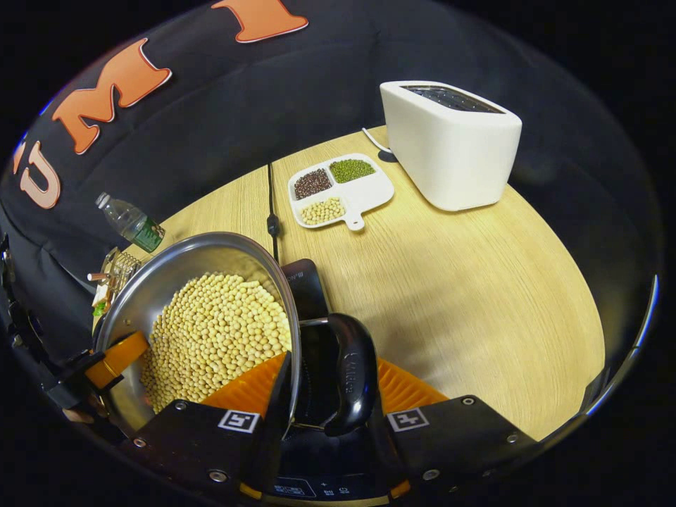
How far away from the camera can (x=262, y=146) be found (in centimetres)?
43.7

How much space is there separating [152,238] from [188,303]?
0.602ft

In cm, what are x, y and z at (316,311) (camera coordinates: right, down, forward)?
(-1.9, 5.9, 19.5)

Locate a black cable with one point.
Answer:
(272, 218)

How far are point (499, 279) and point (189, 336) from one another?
322 mm

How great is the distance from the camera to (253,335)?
0.163 m

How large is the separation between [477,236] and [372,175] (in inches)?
6.75

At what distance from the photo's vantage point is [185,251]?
0.613 feet

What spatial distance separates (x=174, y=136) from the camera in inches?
12.71

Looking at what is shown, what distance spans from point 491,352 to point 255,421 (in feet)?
0.662

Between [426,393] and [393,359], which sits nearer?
[426,393]

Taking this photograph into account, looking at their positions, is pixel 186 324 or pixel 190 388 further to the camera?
pixel 186 324

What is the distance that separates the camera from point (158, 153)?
328mm

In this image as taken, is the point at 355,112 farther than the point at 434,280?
Yes

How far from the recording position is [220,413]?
0.057m

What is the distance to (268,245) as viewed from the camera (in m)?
0.291

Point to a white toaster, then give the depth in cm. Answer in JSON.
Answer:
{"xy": [450, 144], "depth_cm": 17.2}

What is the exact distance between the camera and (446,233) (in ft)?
0.790

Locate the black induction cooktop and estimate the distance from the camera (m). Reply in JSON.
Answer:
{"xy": [304, 282], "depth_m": 0.215}

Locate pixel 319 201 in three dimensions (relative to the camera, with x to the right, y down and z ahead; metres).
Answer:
(-0.025, -0.081, 0.297)

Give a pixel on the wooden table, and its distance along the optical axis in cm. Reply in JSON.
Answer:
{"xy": [467, 296], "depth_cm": 19.4}
